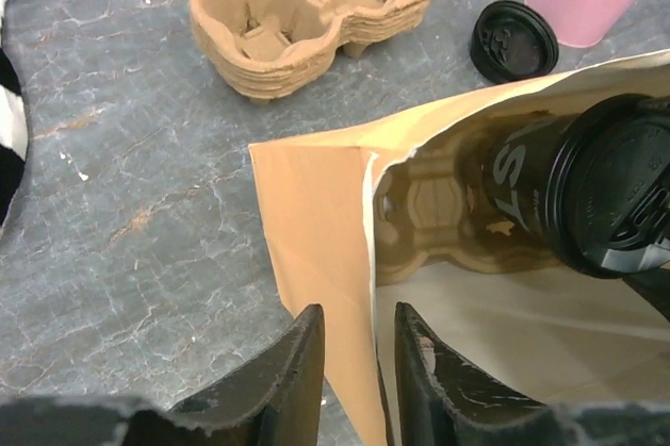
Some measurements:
right shift needed to reach the black lid at [515, 42]? Yes or no?

Yes.

Distance from the jaw tips to the black lid at [515, 42] along the approach axis in mm?

396mm.

how much further forward from the fingertips to the brown pulp carrier tray at [271, 42]
I need it in mm.

318mm.

